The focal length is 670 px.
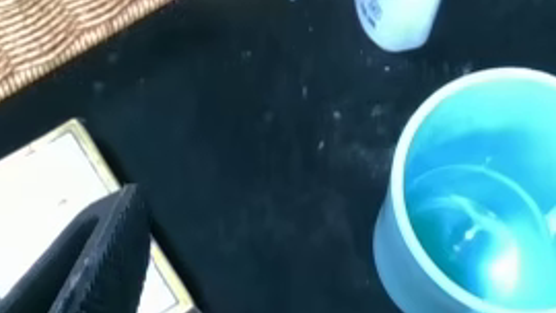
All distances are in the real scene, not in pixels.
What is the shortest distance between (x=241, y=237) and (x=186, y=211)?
27mm

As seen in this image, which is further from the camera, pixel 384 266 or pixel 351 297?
pixel 351 297

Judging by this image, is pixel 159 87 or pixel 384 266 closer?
pixel 384 266

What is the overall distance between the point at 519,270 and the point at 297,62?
0.138 metres

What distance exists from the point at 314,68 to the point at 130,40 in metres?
0.086

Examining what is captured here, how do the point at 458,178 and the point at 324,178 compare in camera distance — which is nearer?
the point at 458,178

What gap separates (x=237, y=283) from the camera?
0.279 m

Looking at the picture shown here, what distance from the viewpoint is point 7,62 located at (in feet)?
0.980

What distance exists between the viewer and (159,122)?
0.308 m

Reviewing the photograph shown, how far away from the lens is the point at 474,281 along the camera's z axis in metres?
0.271

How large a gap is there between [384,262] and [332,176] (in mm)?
65

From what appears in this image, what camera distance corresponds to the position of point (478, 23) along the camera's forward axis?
31.8 cm

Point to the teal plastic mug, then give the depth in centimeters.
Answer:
[513,223], 26.3 centimeters

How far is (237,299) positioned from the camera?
27.7 centimetres

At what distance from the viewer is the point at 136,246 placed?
0.109m

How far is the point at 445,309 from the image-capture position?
20.2cm

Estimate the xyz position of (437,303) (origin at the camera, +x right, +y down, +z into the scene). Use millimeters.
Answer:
(50, 46, 201)

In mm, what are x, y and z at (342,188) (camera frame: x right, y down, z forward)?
(29, 14, 293)
